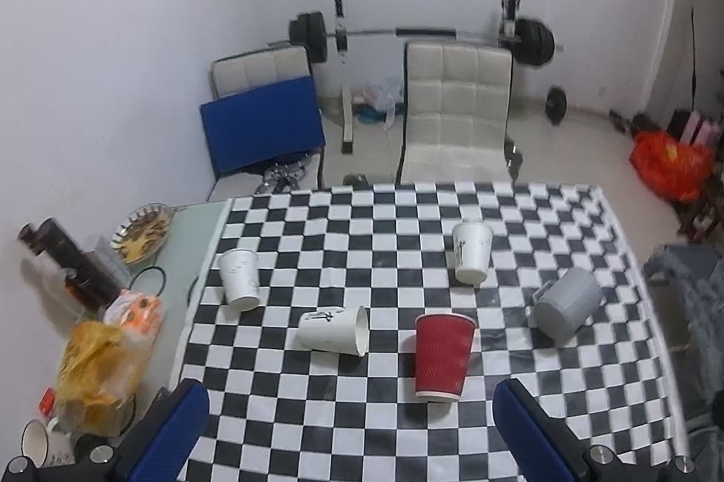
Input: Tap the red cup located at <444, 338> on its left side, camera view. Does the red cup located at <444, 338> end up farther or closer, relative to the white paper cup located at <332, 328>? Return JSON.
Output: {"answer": "farther"}
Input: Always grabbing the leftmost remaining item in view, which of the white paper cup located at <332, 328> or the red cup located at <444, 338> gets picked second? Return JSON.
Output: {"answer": "the red cup"}
